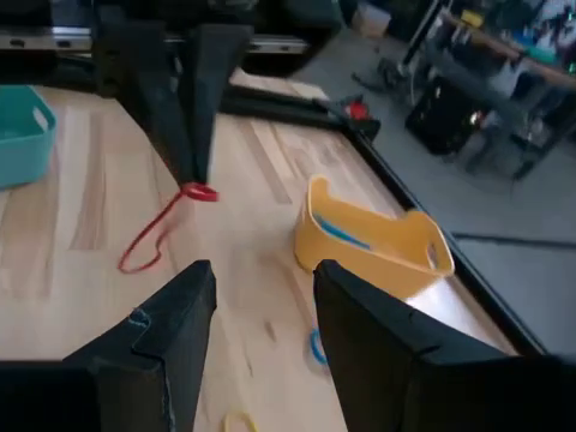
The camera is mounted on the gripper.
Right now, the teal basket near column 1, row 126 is 39.5cm from the gripper tips.
